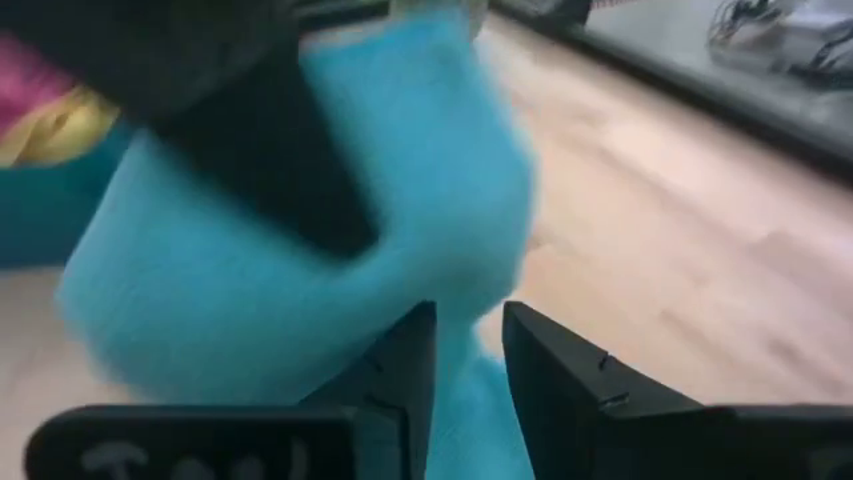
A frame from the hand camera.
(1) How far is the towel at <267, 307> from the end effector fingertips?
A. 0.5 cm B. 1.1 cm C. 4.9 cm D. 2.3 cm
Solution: C.
